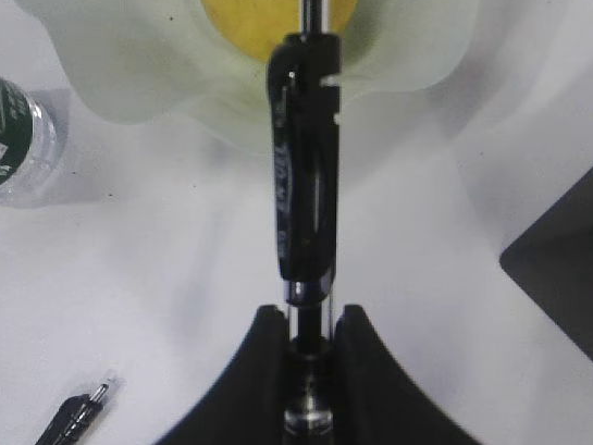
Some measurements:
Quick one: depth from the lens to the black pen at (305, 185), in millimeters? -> 93
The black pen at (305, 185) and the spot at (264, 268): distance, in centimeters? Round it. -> 17
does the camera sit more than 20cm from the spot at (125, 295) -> Yep.
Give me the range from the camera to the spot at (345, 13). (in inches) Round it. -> 9
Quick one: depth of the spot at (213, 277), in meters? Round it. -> 0.26
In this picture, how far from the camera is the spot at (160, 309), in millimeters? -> 261
